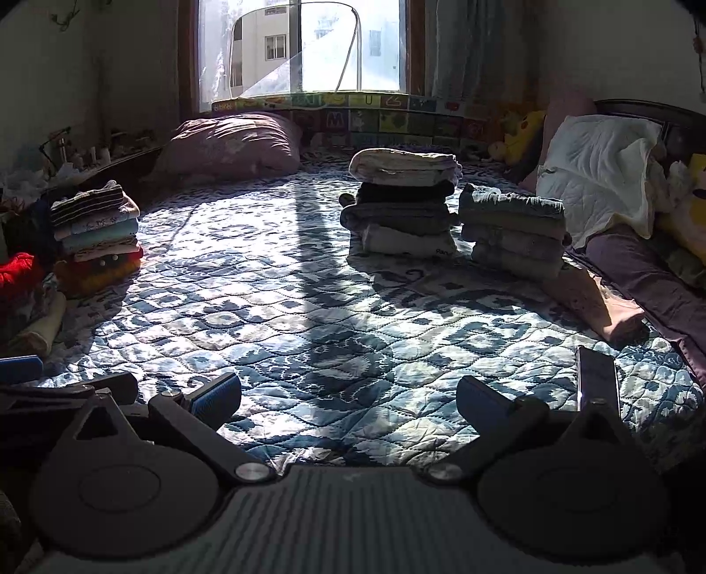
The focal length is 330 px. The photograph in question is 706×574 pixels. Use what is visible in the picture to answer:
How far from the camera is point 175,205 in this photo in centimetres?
109.7

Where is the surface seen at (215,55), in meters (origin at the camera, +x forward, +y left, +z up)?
(1.473, 0.821, 1.480)

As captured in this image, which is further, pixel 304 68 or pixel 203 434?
pixel 304 68

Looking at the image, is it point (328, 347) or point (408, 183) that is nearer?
point (328, 347)

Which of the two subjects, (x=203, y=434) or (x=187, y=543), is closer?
(x=187, y=543)

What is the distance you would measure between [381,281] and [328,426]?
0.314 metres

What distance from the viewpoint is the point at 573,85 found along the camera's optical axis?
1.130m

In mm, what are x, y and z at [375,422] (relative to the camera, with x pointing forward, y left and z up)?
(343, -28, -136)

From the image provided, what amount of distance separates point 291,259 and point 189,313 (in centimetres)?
24.1

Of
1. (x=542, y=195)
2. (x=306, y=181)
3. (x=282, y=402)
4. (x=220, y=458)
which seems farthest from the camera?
(x=306, y=181)

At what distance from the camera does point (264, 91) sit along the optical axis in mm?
1611

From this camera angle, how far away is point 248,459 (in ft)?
0.200

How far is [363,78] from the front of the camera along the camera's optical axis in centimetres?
160.3

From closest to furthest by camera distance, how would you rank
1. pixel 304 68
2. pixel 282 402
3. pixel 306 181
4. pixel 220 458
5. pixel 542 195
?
1. pixel 220 458
2. pixel 282 402
3. pixel 542 195
4. pixel 306 181
5. pixel 304 68

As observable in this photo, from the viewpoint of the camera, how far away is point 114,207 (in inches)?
21.09

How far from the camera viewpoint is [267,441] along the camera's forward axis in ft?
1.055

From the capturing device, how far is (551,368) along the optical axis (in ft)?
1.274

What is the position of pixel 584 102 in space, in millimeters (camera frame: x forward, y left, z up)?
(940, -997, 833)

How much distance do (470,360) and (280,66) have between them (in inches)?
75.39

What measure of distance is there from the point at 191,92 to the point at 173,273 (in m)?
1.679

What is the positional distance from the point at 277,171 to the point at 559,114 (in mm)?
1334

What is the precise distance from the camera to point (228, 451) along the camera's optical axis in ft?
0.206

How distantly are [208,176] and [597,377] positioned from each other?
154.2cm
